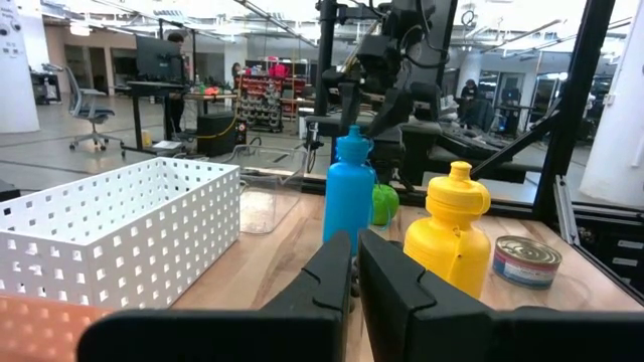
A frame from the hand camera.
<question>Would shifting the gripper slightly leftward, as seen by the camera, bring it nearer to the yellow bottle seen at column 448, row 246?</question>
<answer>no</answer>
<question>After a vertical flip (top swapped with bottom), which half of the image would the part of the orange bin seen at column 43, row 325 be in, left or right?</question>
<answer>left</answer>
